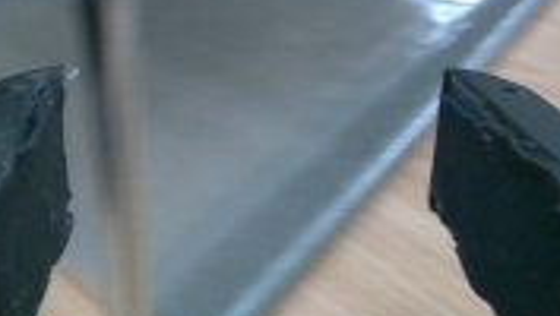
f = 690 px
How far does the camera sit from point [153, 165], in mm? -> 270mm.
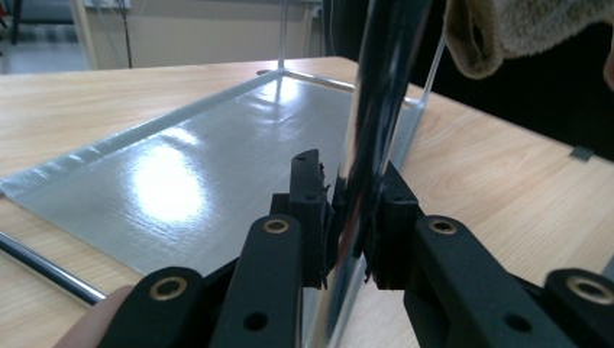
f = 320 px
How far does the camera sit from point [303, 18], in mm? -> 1877mm.
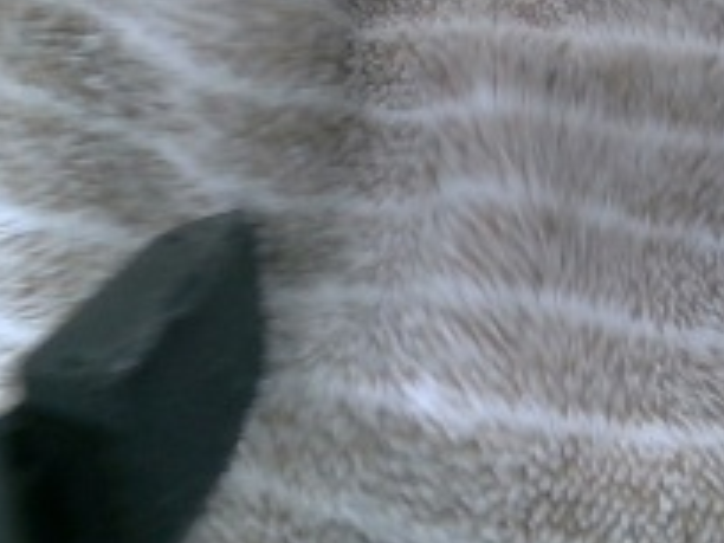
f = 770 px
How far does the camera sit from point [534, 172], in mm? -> 115mm.
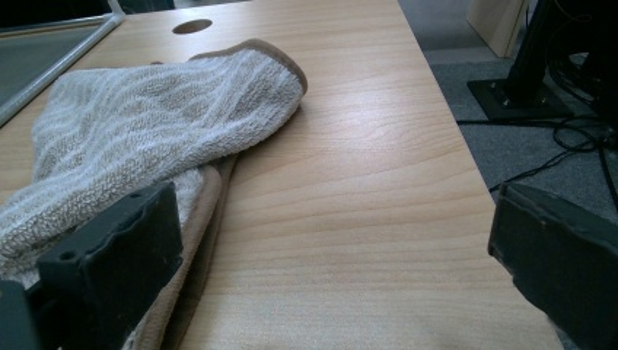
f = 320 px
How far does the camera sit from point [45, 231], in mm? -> 139mm.
